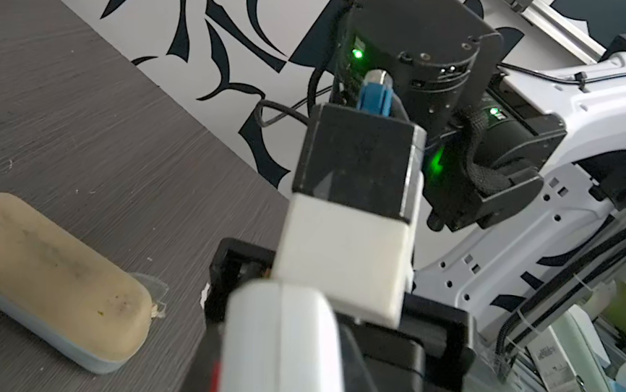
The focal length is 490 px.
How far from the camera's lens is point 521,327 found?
910mm

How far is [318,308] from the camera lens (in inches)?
3.16

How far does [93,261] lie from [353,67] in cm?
33.0

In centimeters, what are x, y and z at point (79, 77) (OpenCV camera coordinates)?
(-34.0, -16.1, 66.1)

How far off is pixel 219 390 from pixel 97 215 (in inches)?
19.89

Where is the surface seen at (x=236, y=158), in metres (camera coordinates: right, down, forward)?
(-0.126, -0.062, 0.793)

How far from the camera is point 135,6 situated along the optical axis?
801 millimetres

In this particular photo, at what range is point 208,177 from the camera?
27.80 inches

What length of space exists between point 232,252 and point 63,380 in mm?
285

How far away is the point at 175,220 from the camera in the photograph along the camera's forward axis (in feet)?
1.985

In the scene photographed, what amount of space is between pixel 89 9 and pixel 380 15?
2.637ft

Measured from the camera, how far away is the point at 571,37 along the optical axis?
0.678 meters

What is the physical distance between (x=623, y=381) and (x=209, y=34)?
0.915 metres

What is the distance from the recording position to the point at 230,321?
80 millimetres

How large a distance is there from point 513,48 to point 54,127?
64.3 centimetres

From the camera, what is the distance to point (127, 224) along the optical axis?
549mm

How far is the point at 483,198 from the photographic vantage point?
0.268m

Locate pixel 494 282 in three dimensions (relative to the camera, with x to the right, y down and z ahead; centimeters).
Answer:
(17.3, 7.1, 51.3)
